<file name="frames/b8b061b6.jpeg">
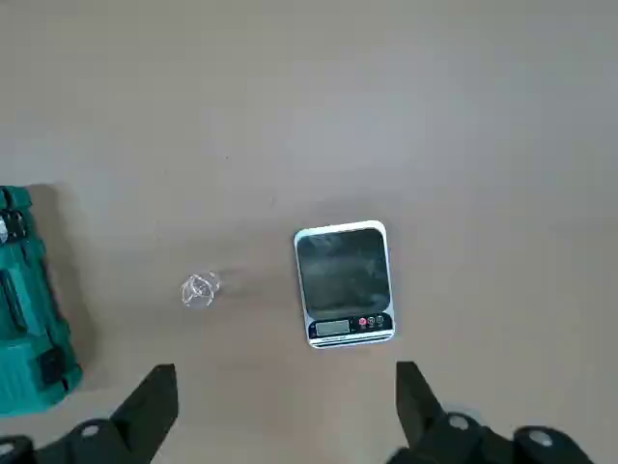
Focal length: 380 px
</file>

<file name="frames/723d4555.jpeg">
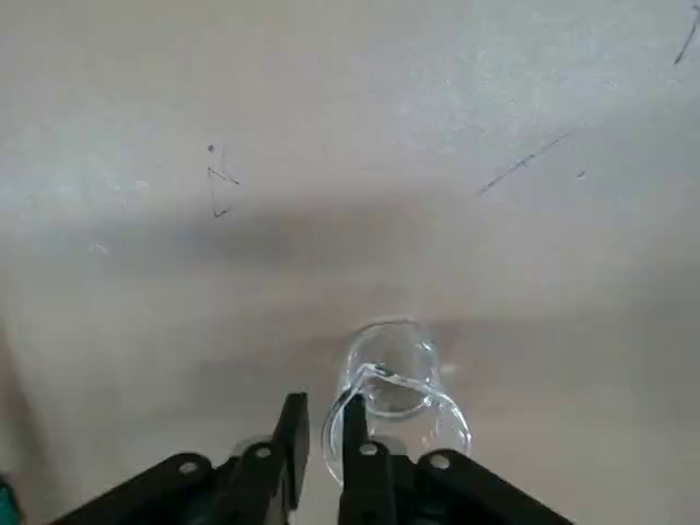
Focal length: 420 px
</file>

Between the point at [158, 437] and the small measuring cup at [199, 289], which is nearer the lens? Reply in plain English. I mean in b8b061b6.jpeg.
The nearer to the camera, of the small measuring cup at [199, 289] and the point at [158, 437], is the point at [158, 437].

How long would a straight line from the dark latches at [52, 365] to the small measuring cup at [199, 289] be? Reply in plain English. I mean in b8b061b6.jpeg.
The distance from the dark latches at [52, 365] to the small measuring cup at [199, 289] is 9.8 in.

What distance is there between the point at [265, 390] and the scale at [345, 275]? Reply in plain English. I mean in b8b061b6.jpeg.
A straight line from the point at [265, 390] to the scale at [345, 275] would be 9.9 in long.

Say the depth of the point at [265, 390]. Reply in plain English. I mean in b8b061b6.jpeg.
The camera's distance to the point at [265, 390] comes out to 25.6 in.

